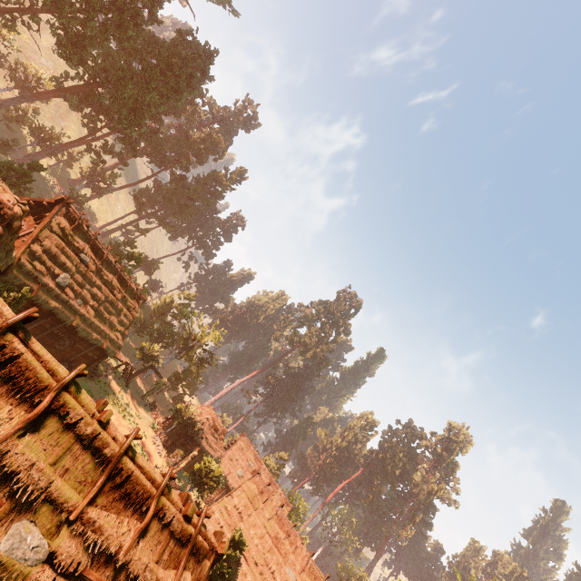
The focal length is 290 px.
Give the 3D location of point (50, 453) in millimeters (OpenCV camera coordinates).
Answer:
(-5253, 3565, 6355)

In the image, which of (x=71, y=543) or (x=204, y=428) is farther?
(x=204, y=428)

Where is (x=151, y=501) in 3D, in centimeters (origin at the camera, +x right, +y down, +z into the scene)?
(-376, 569, 783)

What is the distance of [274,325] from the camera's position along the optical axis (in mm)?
79500

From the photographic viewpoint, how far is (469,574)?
258 ft

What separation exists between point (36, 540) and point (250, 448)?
42.6 metres

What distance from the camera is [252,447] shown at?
44156 mm

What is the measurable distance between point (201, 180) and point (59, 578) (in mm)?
64184

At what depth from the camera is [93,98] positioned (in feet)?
125

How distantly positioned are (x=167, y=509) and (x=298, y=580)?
2035 cm

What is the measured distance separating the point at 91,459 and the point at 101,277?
20.6 metres

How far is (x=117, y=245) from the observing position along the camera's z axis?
4469 cm

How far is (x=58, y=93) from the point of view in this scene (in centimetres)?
3475

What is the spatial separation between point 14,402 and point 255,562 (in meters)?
22.8

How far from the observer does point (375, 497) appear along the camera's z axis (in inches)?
2901

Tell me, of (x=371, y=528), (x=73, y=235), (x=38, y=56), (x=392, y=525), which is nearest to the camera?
(x=73, y=235)

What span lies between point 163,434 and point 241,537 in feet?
67.5

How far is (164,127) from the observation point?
185 feet

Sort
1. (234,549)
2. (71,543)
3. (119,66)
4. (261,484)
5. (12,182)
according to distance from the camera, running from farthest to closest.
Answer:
(119,66)
(12,182)
(261,484)
(234,549)
(71,543)

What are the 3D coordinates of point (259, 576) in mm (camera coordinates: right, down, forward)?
(-2171, 19794, 20141)

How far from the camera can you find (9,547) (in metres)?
5.34

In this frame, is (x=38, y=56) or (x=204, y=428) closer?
(x=204, y=428)

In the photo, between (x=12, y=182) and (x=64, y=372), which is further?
(x=12, y=182)
